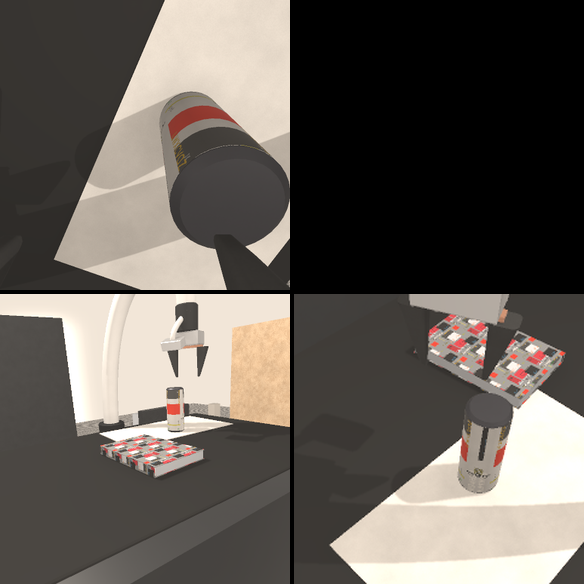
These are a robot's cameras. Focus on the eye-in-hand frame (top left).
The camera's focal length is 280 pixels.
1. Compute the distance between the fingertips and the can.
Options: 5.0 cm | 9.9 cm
5.0 cm
